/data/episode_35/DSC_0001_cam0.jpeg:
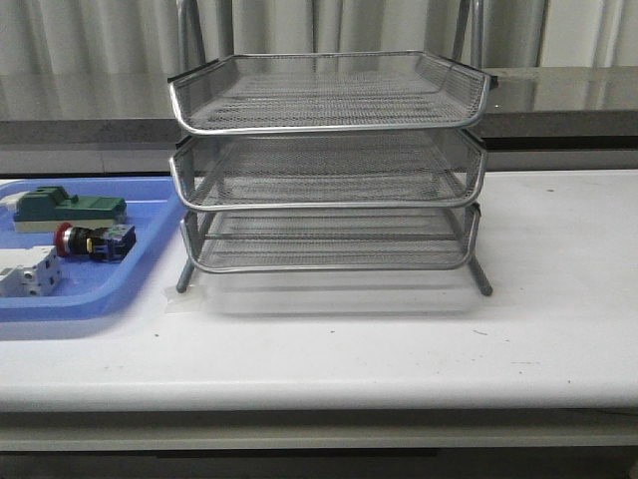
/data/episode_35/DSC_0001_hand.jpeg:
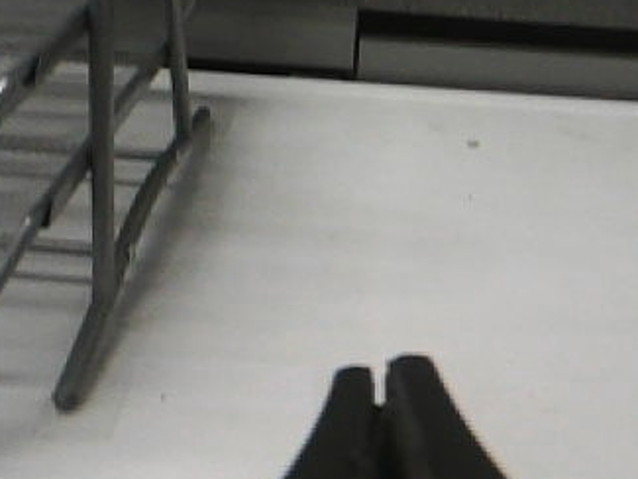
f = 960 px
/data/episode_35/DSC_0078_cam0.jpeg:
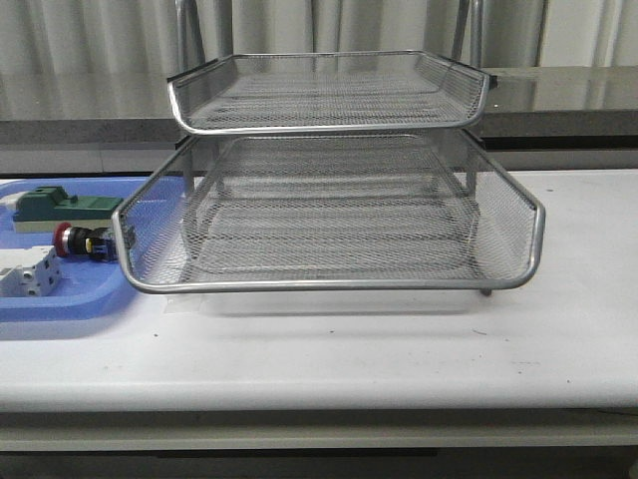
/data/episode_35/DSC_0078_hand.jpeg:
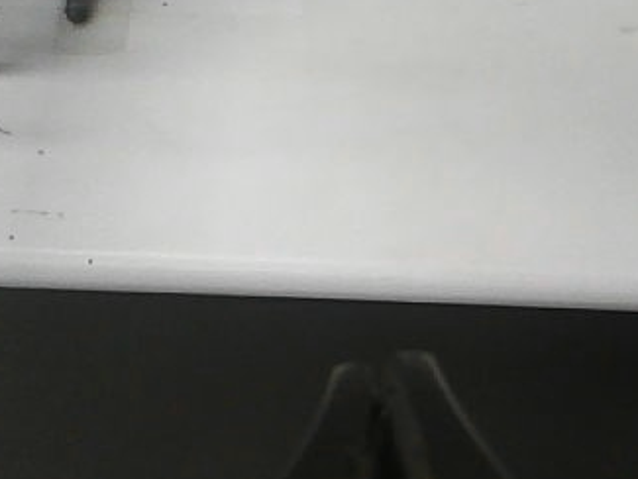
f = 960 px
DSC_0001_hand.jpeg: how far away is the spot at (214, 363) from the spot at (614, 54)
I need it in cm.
approximately 39.8 centimetres
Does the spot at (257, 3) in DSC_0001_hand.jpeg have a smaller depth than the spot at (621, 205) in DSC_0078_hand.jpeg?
no
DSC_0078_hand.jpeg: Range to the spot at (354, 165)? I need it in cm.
approximately 39.1 centimetres
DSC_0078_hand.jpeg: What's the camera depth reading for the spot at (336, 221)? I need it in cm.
approximately 38.2 centimetres
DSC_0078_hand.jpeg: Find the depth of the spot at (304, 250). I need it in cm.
approximately 37.7 centimetres
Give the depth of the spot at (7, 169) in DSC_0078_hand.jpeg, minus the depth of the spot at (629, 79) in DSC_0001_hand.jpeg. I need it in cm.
-27.8 centimetres
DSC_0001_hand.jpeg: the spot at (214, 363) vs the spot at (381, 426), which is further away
the spot at (214, 363)
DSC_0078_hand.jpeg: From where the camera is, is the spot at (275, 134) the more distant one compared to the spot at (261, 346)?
no
